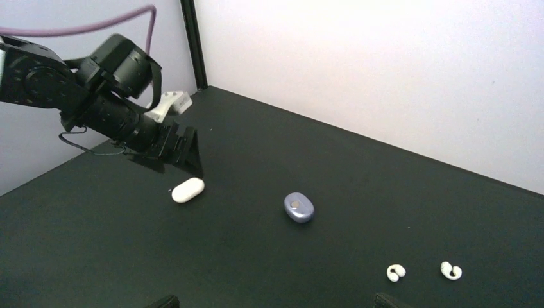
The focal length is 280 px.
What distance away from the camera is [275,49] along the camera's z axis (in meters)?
0.746

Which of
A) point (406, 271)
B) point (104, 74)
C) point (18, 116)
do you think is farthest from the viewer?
point (18, 116)

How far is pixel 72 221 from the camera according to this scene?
0.512m

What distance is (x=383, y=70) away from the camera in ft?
2.012

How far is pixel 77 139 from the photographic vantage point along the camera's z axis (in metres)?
0.724

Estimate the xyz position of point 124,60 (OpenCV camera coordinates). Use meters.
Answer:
(-0.176, -0.115, 0.337)

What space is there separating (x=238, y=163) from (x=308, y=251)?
26.3cm

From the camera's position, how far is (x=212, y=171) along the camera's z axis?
0.615 meters

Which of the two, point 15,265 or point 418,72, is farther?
point 418,72

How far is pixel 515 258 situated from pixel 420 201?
158 millimetres

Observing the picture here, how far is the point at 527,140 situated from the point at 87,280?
2.677 ft

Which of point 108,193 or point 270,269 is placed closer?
point 270,269

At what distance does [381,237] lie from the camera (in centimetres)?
47.5

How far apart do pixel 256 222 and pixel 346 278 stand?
17.6 cm

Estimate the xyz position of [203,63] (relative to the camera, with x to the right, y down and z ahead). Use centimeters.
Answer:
(-22.4, -31.1, 94.2)

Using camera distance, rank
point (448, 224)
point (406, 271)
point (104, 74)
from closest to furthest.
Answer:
point (104, 74), point (406, 271), point (448, 224)

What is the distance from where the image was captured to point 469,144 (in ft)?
1.944

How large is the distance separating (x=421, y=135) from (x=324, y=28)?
33.4 centimetres

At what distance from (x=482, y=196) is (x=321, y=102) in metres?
0.417

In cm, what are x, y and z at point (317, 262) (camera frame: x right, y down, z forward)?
(7.7, 17.1, 44.2)

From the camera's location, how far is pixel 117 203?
21.49 inches

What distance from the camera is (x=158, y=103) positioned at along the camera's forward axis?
0.410 metres

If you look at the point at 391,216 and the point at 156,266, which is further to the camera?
the point at 391,216
